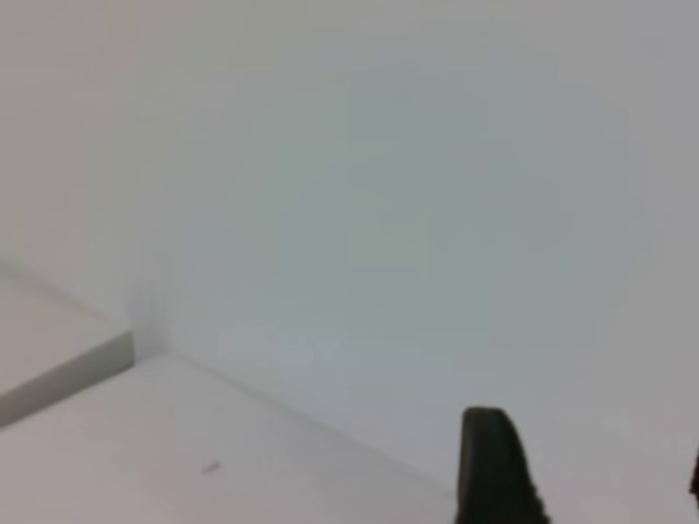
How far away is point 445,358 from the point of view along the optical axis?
0.344 metres

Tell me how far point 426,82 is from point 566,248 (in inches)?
3.84

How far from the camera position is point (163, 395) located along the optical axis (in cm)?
43.4

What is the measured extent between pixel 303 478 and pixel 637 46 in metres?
0.266

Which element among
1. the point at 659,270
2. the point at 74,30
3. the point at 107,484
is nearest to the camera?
the point at 659,270

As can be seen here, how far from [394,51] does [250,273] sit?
166 millimetres

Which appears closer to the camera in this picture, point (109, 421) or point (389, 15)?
point (389, 15)

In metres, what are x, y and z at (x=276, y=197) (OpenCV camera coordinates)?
(-0.035, -0.048, 0.380)

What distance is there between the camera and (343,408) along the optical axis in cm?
39.6

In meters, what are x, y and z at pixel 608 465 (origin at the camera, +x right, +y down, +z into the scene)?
(0.123, 0.084, 0.305)

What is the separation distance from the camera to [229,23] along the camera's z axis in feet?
1.181

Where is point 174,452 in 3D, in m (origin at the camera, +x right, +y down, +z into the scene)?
(-0.094, 0.098, 0.383)

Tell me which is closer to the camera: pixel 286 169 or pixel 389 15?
pixel 389 15

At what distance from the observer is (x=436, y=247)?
0.329m

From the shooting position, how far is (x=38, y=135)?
0.497m

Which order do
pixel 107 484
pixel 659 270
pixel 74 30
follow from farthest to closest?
pixel 74 30 → pixel 107 484 → pixel 659 270

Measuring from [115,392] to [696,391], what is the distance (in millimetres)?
333

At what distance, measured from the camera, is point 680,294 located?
0.877 ft

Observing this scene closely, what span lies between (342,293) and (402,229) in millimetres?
58

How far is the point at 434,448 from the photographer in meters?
0.363

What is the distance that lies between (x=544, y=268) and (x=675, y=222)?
0.057 metres

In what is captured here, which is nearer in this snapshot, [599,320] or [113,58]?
[599,320]

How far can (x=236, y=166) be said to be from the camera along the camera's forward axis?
1.283 ft
